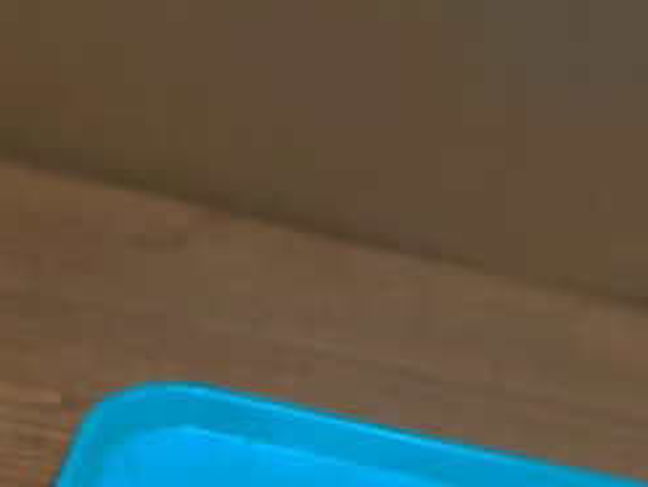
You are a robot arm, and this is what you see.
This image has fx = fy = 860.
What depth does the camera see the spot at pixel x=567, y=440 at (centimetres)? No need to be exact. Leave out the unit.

46

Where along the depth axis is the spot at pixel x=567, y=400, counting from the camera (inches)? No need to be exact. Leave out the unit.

20

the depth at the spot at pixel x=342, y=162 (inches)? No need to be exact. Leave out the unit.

24

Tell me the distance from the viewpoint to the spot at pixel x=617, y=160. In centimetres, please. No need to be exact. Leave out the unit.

61

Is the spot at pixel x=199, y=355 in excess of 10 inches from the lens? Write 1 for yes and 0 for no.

1

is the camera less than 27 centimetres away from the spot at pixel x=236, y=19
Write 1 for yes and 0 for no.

0

